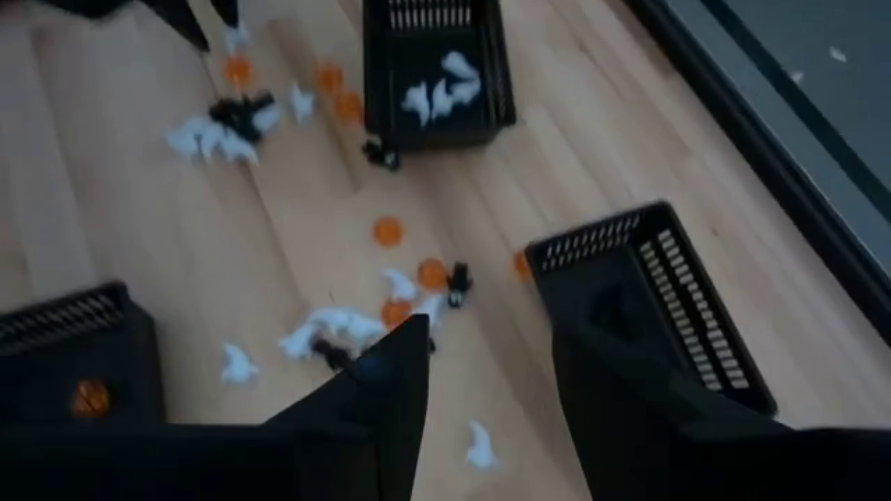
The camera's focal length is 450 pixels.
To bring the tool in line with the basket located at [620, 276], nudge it right.
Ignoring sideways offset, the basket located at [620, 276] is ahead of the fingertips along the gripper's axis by 23.1 cm.
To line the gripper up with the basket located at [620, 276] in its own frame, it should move 12.2 cm right and 8.8 cm down.
